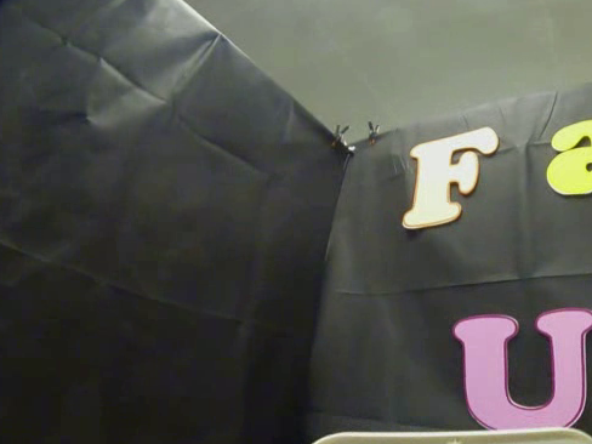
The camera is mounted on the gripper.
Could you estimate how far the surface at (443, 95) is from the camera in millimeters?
1598 mm

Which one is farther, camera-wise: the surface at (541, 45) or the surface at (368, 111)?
the surface at (368, 111)

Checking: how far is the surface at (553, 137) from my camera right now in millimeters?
709 mm

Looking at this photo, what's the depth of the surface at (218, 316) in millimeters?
734 mm

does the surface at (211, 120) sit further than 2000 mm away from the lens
no

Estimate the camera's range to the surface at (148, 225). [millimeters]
646 mm

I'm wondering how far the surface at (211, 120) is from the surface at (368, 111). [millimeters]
1222 mm

